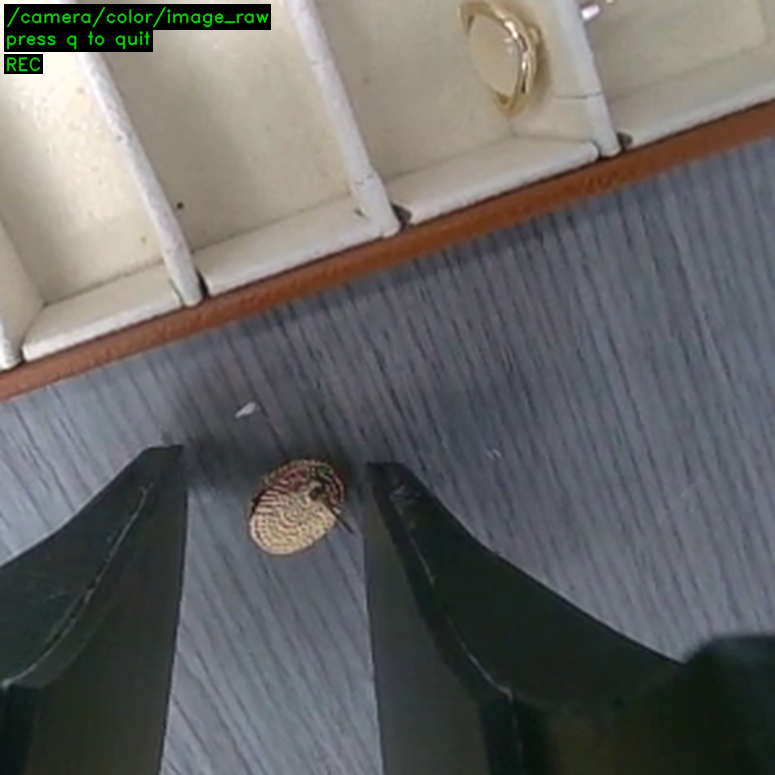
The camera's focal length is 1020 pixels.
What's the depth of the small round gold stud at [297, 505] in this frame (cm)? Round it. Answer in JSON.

{"value_cm": 15}

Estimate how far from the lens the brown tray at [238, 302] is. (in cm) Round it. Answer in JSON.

{"value_cm": 12}

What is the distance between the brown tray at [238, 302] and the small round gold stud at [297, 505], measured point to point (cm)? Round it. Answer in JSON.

{"value_cm": 4}

